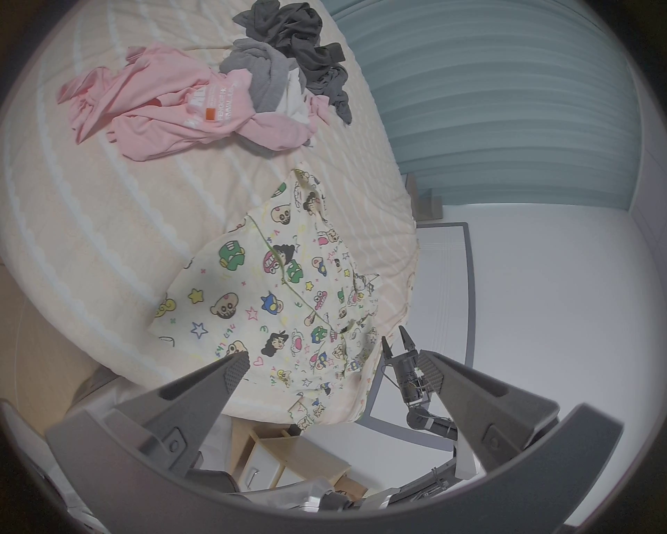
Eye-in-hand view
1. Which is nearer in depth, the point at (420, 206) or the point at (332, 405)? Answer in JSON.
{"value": "point at (332, 405)"}
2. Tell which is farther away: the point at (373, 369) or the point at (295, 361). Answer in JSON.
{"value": "point at (373, 369)"}
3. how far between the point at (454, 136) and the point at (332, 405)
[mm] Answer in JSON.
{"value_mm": 1735}
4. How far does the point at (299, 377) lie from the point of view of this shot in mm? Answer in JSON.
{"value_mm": 373}
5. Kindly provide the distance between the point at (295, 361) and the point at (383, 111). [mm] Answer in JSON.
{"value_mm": 1575}
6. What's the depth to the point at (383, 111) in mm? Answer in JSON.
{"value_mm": 1033}
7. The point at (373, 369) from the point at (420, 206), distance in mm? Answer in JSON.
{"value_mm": 1364}
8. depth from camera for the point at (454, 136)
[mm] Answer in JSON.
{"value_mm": 964}
